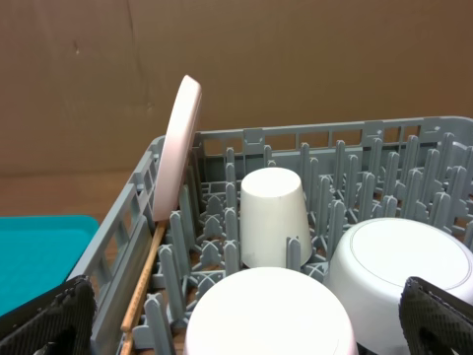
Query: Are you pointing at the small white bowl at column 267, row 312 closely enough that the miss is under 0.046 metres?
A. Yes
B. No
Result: B.
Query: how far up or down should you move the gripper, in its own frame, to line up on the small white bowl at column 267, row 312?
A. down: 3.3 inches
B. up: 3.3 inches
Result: A.
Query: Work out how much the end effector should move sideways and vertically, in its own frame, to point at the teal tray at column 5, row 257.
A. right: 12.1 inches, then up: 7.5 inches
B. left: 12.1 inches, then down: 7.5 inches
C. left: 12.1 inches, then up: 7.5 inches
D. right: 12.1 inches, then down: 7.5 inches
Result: B.
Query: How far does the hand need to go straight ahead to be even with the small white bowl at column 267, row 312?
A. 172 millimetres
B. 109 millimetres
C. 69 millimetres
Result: C.
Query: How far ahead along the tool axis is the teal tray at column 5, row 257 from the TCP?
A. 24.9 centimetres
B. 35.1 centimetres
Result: A.
